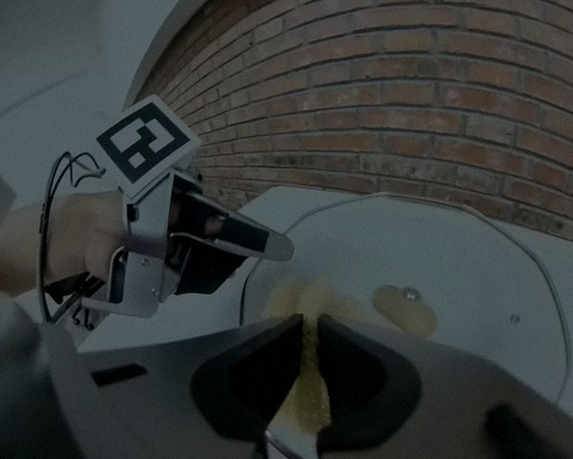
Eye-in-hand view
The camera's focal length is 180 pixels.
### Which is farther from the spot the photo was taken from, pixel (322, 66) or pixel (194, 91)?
pixel (194, 91)

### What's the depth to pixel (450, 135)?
approx. 26.6 centimeters

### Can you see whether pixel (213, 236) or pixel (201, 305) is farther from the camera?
pixel (201, 305)

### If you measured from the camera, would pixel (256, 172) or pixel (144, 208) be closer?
pixel (144, 208)

